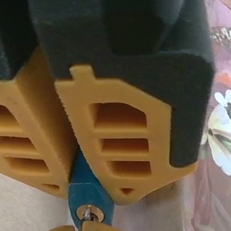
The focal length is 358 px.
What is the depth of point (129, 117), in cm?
7.0
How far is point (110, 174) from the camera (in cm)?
8.9
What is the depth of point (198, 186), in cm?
12.7
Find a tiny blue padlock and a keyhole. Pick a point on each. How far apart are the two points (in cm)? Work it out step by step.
Tiny blue padlock: pixel (87, 191), depth ≈ 9.4 cm
Keyhole: pixel (90, 211), depth ≈ 9.7 cm
Gap across the image ≈ 0.6 cm
Depth gap = 9.7 − 9.4 = 0.3 cm
Straight-line distance = √(gap across the image² + depth gap²) = √(0.6² + 0.3²) = 0.7 cm
